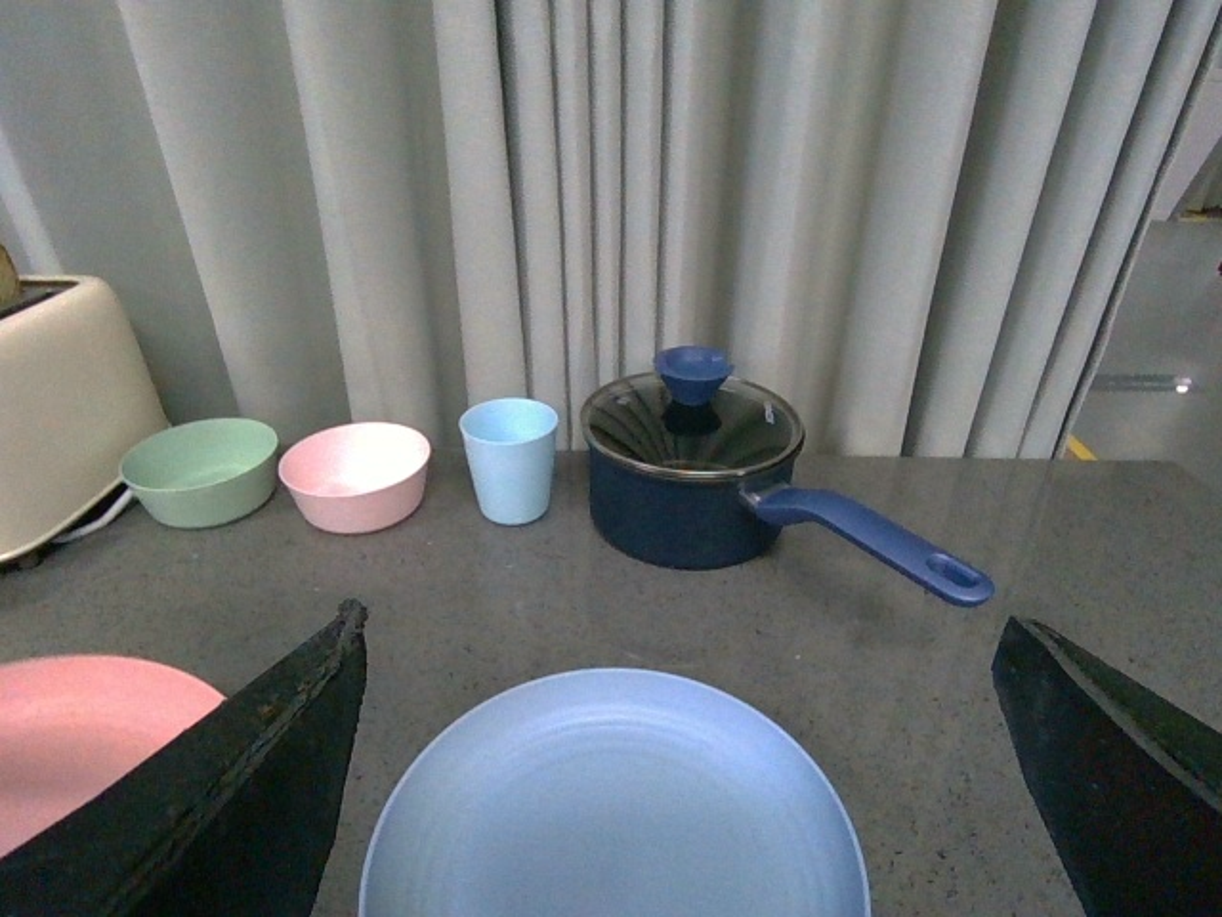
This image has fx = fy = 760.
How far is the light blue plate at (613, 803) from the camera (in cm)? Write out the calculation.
Physical span ~ 21.0 cm
Opposite edges: (392, 792), (835, 792)
Span in pixels = 835 - 392 = 443 px
Depth = focal length * physical span / span in pixels = 760 * 21.0 / 443 = 36.0 cm
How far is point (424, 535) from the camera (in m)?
0.598
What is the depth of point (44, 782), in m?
0.382
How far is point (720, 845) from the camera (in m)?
0.363
